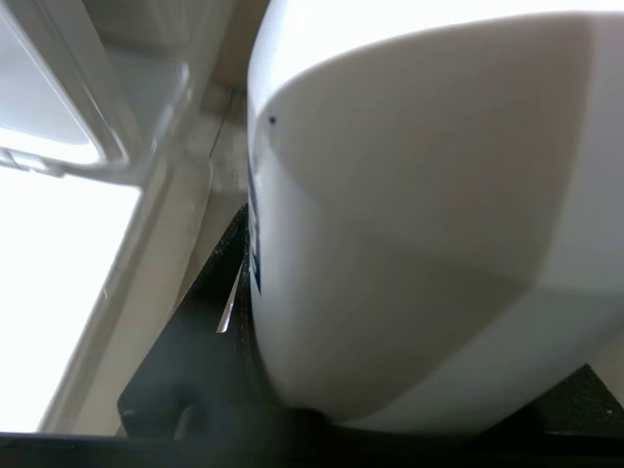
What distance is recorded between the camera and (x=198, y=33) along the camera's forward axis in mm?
288

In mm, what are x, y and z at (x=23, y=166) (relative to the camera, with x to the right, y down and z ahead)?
(-179, -42, 256)

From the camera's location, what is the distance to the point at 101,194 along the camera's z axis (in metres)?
0.259

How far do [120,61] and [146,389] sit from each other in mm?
266

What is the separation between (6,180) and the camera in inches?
10.01

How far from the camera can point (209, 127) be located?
2.478ft

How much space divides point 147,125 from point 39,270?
108 mm

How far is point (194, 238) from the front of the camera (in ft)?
2.234

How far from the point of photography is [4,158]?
0.251 metres

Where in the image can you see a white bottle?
(430, 220)

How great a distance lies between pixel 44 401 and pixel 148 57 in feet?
0.725

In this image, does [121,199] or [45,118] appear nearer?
[45,118]

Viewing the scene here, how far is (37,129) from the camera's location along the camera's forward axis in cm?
21.8

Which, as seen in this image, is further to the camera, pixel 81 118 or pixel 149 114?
pixel 149 114

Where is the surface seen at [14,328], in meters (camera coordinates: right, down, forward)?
(-0.172, 0.055, 0.238)

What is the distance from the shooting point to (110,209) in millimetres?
259

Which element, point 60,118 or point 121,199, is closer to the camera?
point 60,118

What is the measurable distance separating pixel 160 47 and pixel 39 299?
0.572ft
